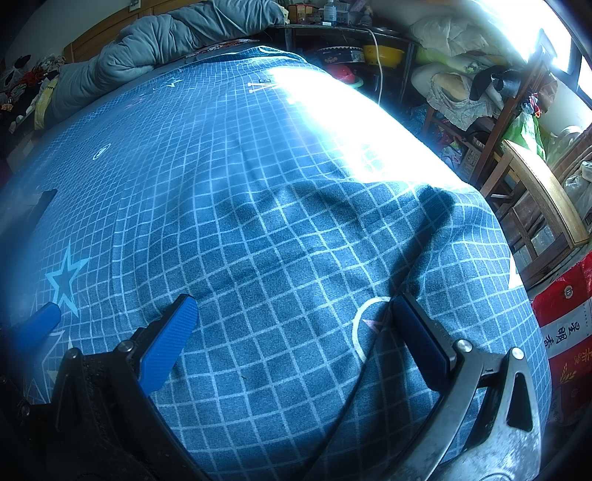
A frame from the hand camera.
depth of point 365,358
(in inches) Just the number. 4.0
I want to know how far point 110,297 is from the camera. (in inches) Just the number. 5.0
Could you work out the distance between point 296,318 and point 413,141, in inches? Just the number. 9.1
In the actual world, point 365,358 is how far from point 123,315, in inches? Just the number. 6.0
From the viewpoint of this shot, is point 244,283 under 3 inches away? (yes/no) No.
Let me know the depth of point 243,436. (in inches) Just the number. 3.1
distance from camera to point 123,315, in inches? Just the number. 4.7
